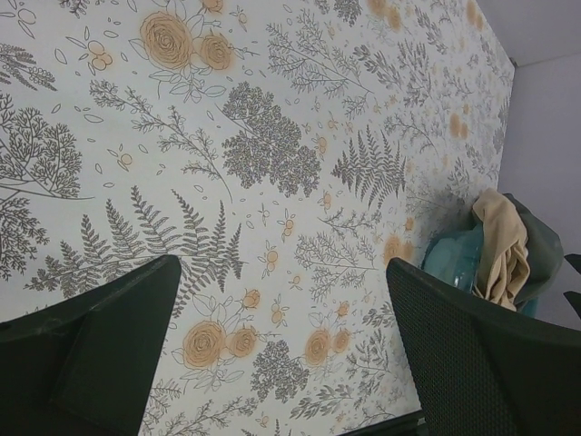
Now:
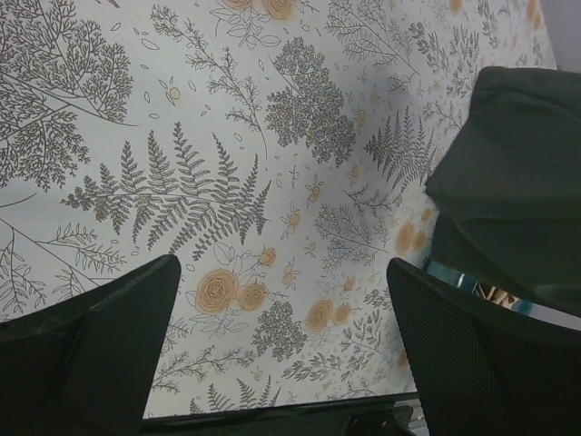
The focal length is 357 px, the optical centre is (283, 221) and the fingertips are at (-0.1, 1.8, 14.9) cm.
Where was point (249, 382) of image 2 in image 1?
[256, 431]
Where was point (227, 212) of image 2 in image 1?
[201, 263]
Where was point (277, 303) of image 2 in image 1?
[270, 344]
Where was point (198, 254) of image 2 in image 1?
[178, 311]
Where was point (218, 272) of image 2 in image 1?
[202, 325]
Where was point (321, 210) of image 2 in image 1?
[299, 242]
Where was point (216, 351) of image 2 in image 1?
[214, 405]
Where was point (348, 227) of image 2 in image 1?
[330, 253]
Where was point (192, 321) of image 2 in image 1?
[184, 379]
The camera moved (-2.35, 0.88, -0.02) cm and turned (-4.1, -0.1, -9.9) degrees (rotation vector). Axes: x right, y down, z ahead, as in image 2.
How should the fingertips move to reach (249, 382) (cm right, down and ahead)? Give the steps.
Match in image 1: (256, 431)
Lens distortion: small
Corrected for the turn = (256, 431) rotated by (4.1, 0.1, 9.9) degrees = (225, 391)
Disparity in x = 225 - 249 = -24 px
Pixels from centre = 225 - 283 = -58 px
Depth = (focal length · move right - pixels from centre · move ahead) / disparity = (357 · (-2.35) - (-58) · (-0.02)) / (-24) = (-838.95 - 1.16) / (-24) = -840.11 / (-24) = 35.0 cm
Right of the camera = (x - centre x) · depth / focal length = (249 - 283) · 35.0 / 357 = -3.3 cm
Down from the camera = (y - centre y) · depth / focal length = (382 - 221) · 35.0 / 357 = 15.8 cm
Offset = (right, down, depth) - fingertips = (-3.3, 15.8, 35.0) - (-0.1, 1.8, 14.9) = (-3.2, 14.0, 20.1) cm
Would the fingertips close on that exact spot? no
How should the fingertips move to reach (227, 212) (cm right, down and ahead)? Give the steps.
Match in image 1: (201, 263)
Lens distortion: small
Corrected for the turn = (201, 263) rotated by (4.1, 0.1, 9.9) degrees = (198, 223)
Disparity in x = 198 - 227 = -29 px
Pixels from centre = 198 - 283 = -85 px
Depth = (focal length · move right - pixels from centre · move ahead) / disparity = (357 · (-2.35) - (-85) · (-0.02)) / (-29) = (-838.95 - 1.7) / (-29) = -840.65 / (-29) = 29.0 cm
Right of the camera = (x - centre x) · depth / focal length = (227 - 283) · 29.0 / 357 = -4.5 cm
Down from the camera = (y - centre y) · depth / focal length = (212 - 221) · 29.0 / 357 = -0.7 cm
Offset = (right, down, depth) - fingertips = (-4.5, -0.7, 29.0) - (-0.1, 1.8, 14.9) = (-4.4, -2.5, 14.1) cm
Would the fingertips close on that exact spot? no
